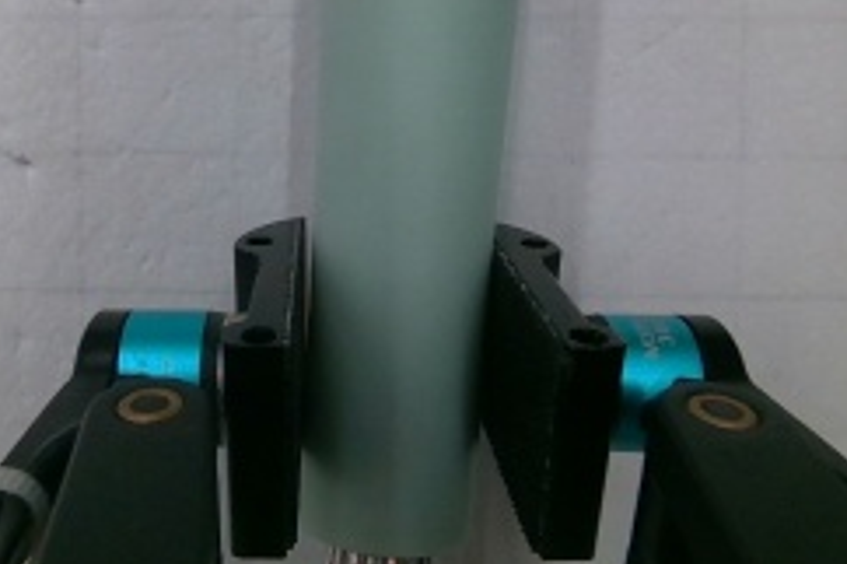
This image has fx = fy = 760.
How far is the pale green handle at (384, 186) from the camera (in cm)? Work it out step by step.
True size ≈ 2.0 cm
Opposite edges: (315, 181), (496, 195)
Size in pixels = sqrt((496 - 315)^2 + (195 - 181)^2) = 182 px
Distance from the camera = focal length * true size / size in pixels = 760 * 2.0 / 182 = 8.4 cm
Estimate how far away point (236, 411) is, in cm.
7.1
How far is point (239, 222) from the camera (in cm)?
11.0
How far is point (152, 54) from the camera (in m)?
0.109
